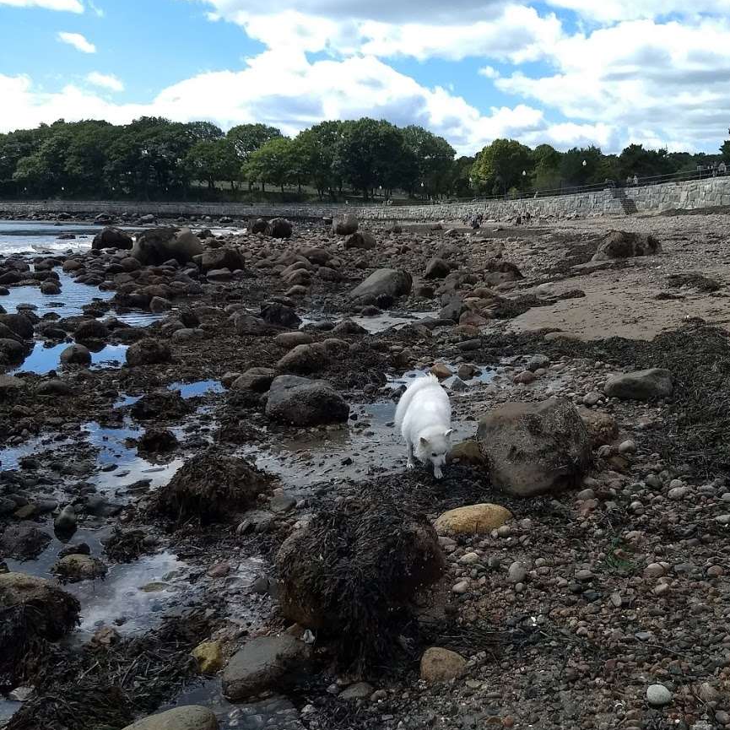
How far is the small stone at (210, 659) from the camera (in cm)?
555.1
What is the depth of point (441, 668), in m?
5.07
